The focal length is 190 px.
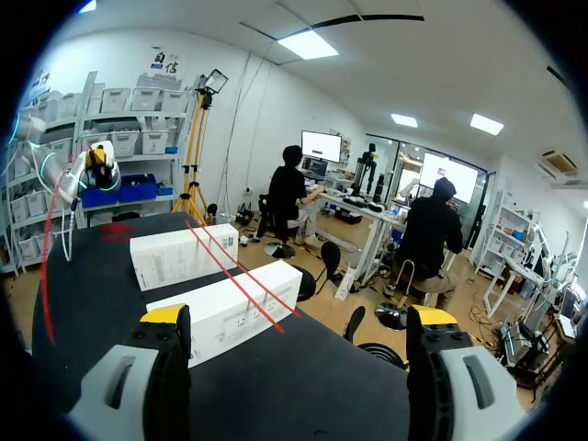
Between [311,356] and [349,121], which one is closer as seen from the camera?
[311,356]

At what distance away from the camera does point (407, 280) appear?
1179 millimetres

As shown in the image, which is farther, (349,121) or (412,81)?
(349,121)

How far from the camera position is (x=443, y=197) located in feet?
3.719

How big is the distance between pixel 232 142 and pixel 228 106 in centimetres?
55.4

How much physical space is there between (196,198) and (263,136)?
142.5cm

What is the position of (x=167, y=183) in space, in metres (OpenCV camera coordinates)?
(-1.602, -0.509, 1.934)

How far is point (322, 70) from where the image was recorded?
93.76 inches

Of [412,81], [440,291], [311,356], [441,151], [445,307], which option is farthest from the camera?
[441,151]

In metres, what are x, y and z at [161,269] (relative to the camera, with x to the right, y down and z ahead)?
(-0.308, 0.100, 0.345)

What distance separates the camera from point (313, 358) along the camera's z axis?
0.291 meters

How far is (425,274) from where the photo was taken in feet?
3.491

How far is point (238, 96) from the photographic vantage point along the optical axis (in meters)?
2.208

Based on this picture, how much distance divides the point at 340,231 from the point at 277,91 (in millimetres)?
2666

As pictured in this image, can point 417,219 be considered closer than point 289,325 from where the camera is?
No

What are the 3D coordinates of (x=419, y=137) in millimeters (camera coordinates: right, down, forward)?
(3421, -2489, 4314)

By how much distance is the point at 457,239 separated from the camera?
101.7 cm

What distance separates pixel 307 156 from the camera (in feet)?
8.532

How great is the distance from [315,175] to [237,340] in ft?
7.757

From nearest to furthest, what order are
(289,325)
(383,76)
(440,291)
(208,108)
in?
(289,325) → (440,291) → (208,108) → (383,76)

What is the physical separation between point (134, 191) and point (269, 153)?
7.410 ft

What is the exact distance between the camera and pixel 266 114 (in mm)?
2697

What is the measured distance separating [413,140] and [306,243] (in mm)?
4709
